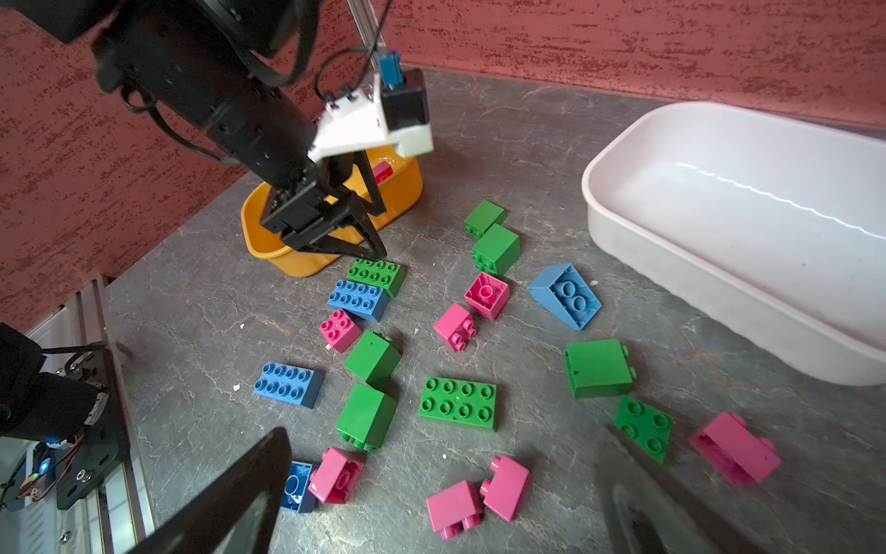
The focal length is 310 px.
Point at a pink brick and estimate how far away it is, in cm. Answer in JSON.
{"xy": [743, 456], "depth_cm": 18.4}
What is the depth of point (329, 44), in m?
0.702
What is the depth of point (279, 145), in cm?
21.8
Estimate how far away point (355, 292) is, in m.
0.356
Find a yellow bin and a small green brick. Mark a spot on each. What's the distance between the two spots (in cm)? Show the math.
Yellow bin: at (401, 187), depth ≈ 40.2 cm
Small green brick: at (453, 400), depth ≈ 26.0 cm
Difference in the image plane ≈ 21.0 cm
Depth difference = 40.2 − 26.0 = 14.2 cm
Straight-line distance = √(difference in the image plane² + depth difference²) = √(21.0² + 14.2²) = 25.4 cm
